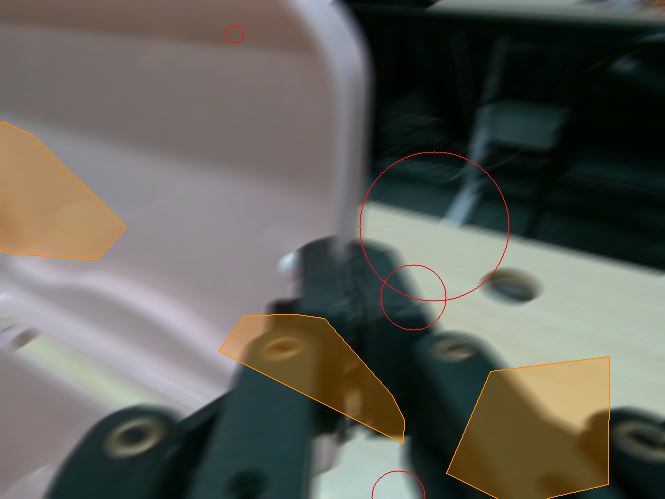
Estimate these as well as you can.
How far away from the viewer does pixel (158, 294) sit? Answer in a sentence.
It's about 0.203m away.
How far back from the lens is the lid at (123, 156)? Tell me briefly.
Roughly 0.175m from the viewpoint.
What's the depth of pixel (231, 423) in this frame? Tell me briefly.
0.055m, roughly.
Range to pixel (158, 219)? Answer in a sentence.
That's 0.181m.
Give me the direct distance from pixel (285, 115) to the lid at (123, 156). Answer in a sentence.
I'd say 0.085m.
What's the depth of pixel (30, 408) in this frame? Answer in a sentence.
It's roughly 0.242m from the lens.
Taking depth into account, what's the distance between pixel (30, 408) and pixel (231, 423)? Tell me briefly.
Around 0.254m.
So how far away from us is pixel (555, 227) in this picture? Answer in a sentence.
The camera is 1.638m from pixel (555, 227).
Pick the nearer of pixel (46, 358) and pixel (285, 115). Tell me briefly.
Pixel (285, 115), by the look of it.
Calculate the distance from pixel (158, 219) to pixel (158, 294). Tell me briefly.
Somewhere around 0.040m.
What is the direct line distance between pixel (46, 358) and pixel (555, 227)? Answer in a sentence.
It's about 1.644m.
